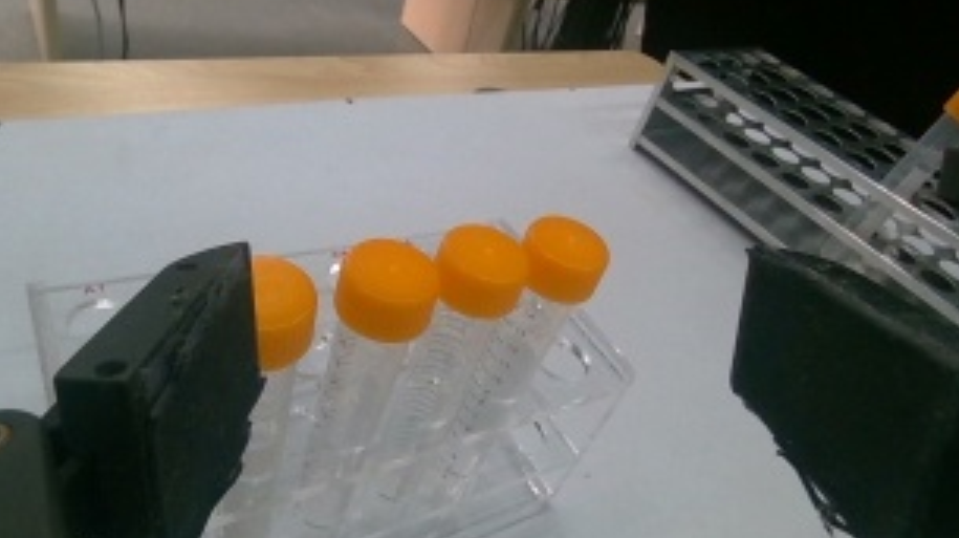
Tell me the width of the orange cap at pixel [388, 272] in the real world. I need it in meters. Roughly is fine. around 0.02 meters
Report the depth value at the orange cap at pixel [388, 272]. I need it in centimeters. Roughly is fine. around 14 centimeters
